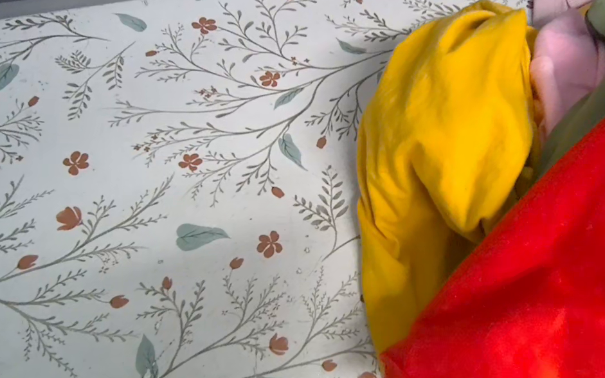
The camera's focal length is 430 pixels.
1. Which one's further back, point column 463, row 129 or point column 138, row 328? Tell me briefly.
Point column 138, row 328.
2. For point column 68, row 97 and point column 414, row 0, whose distance to the camera is larger? Answer in a sentence.
That would be point column 414, row 0.
3. What's the depth of point column 189, row 296 in this frame? (in inches) Answer in a sentence.
It's roughly 10.4 inches from the lens.
4. distance from point column 463, row 129 to point column 68, row 97? (in inches) Tell me briefly.
Roughly 11.0 inches.
5. How far from the camera would you say point column 460, row 33 is? (in inches) Answer in a sentence.
I'd say 9.6 inches.
6. Looking at this photo, what's the depth of point column 299, row 33? (in inches) Tell me briefly.
Roughly 14.7 inches.
